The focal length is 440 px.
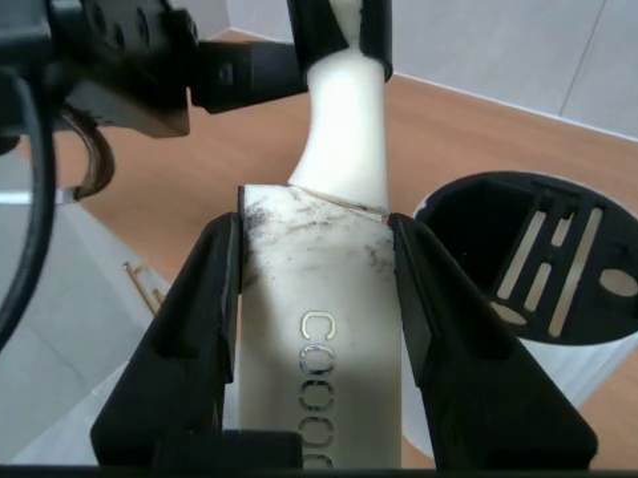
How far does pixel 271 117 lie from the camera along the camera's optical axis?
0.812m

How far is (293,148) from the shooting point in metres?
0.726

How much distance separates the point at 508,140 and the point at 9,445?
1.406m

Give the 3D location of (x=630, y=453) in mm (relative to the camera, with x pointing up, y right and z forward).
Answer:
(-176, 254, 375)

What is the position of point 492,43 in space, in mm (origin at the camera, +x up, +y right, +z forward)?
(312, 273, 707)

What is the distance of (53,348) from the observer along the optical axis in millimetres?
1078

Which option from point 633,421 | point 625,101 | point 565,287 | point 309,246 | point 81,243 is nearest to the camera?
point 309,246

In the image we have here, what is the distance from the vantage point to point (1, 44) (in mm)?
109

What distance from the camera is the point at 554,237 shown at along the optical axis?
0.944 ft

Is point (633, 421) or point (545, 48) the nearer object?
point (633, 421)

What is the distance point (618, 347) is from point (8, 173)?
99.7cm

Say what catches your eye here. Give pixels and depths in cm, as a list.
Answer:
- white black-lined holder (606, 364): 24.8 cm
- cream spatula (319, 306): 12.3 cm
- white utensil (346, 120): 14.6 cm

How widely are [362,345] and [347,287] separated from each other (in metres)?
0.017

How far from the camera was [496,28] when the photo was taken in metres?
0.691

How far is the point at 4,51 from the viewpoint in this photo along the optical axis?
0.362 feet

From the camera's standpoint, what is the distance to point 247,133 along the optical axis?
0.782m

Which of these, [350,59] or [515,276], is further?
[515,276]

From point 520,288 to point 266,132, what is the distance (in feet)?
1.979
